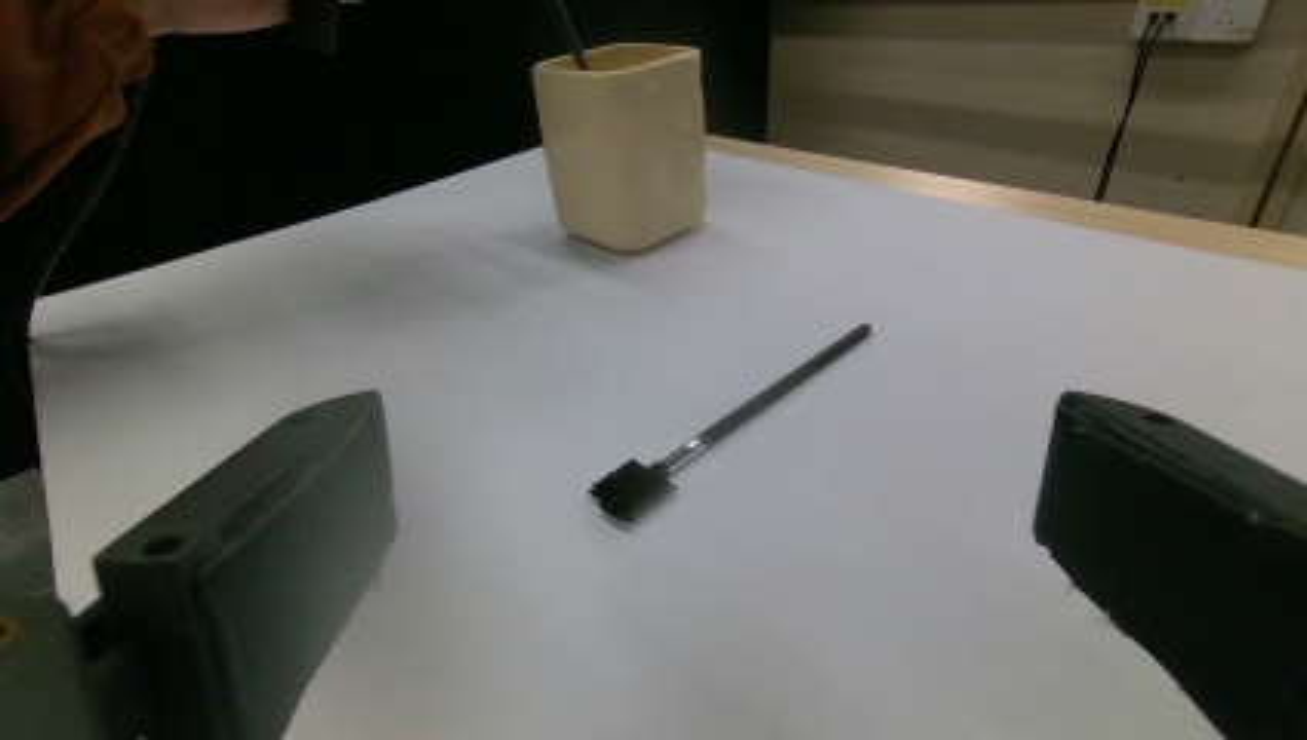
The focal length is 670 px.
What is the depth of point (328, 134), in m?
0.842
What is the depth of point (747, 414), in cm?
27.5
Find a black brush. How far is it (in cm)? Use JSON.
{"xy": [633, 485], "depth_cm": 24.5}
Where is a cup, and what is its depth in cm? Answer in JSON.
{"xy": [618, 109], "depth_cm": 36.8}
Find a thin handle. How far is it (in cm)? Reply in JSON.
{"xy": [833, 353], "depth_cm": 30.6}
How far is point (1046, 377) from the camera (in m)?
0.277
